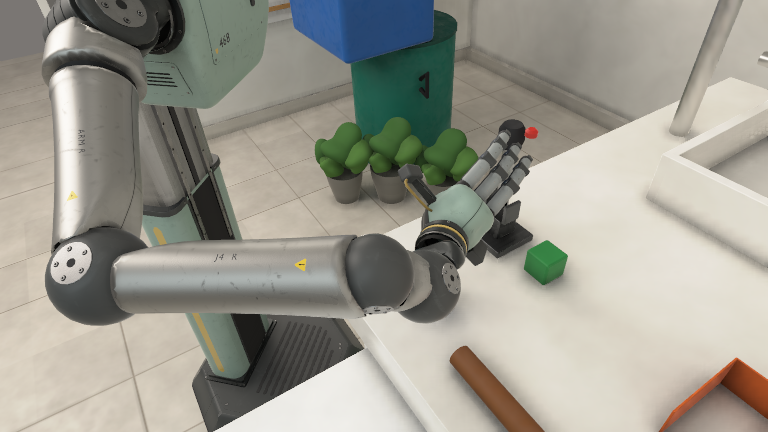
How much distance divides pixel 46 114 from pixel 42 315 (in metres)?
2.070

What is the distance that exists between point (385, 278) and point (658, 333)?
0.562m

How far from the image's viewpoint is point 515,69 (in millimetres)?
3496

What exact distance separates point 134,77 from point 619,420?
0.776 m

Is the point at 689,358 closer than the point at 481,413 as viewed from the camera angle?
No

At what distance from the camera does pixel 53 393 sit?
1764 mm

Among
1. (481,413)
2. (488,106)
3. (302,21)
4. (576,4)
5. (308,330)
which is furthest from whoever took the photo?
(488,106)

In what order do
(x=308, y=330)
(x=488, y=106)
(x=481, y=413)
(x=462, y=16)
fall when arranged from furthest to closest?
(x=462, y=16) > (x=488, y=106) > (x=308, y=330) > (x=481, y=413)

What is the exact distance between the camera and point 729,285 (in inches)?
32.55

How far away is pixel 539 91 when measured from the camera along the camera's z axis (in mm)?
3351

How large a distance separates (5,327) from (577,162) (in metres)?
2.278

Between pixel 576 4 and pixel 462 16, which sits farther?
pixel 462 16

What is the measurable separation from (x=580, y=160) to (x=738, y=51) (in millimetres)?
1776

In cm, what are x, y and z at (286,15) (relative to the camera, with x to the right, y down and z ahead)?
(-58.8, -120.9, 292.1)

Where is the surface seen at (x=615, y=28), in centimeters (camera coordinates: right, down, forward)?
(131.5, -106.5, 275.1)

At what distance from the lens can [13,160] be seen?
3.010m

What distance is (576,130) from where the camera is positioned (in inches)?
117.87

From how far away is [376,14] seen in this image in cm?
205.4

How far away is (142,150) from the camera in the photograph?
0.960 meters

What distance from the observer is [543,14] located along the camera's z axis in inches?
123.68

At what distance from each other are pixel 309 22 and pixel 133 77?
1.828 metres

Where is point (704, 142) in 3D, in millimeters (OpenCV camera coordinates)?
(641, -147, 969)

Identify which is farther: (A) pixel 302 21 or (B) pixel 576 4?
(B) pixel 576 4
